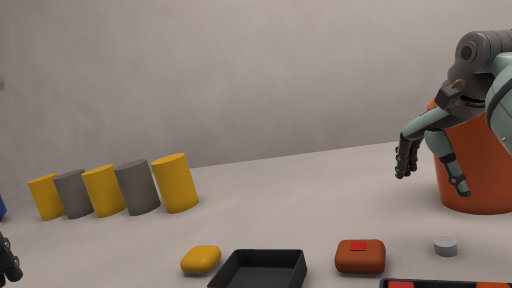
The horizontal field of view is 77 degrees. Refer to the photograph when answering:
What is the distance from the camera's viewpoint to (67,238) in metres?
1.123

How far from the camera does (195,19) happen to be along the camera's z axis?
2111 mm

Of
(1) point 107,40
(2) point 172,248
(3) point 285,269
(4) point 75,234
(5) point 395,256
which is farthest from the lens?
(1) point 107,40

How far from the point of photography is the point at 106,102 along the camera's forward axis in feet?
8.603

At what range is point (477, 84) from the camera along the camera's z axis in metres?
0.400

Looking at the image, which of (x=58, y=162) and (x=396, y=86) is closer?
(x=396, y=86)

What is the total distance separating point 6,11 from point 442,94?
11.611ft

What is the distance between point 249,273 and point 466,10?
1635 millimetres

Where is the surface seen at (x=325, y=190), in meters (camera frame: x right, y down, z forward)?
(0.208, 0.139, 0.967)

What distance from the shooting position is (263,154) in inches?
86.46

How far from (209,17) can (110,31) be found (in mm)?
856

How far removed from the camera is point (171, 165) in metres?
1.066

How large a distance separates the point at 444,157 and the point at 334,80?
1.466 m

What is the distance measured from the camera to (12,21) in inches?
109.57

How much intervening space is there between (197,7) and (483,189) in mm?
1929

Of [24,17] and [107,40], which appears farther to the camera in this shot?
[24,17]

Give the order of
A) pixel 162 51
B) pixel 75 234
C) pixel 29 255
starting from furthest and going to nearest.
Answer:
pixel 162 51, pixel 75 234, pixel 29 255

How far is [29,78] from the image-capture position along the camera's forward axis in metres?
2.904

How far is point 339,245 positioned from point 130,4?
2.288m

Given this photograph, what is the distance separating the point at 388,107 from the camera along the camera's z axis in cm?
180.6

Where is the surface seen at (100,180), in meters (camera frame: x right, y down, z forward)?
(-0.591, 0.139, 1.228)

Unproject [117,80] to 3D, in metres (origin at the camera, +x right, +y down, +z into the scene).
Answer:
(-1.078, -0.494, 2.513)

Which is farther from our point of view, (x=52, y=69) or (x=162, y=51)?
(x=52, y=69)
